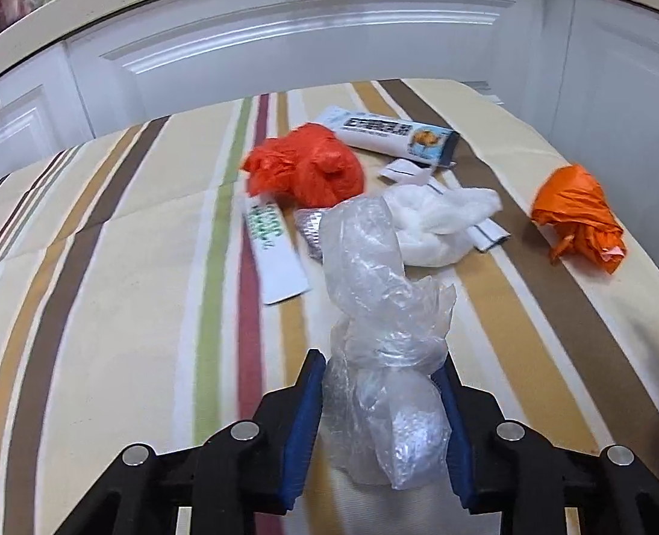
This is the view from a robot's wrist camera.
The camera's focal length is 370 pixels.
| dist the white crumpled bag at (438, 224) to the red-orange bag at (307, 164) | 7.9 centimeters |
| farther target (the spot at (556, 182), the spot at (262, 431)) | the spot at (556, 182) |
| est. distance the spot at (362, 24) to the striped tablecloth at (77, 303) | 51.4 centimeters |
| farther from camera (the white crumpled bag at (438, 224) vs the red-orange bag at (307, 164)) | the red-orange bag |
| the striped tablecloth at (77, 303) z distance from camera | 19.3 centimeters |
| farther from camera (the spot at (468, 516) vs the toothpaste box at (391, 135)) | the toothpaste box at (391, 135) |
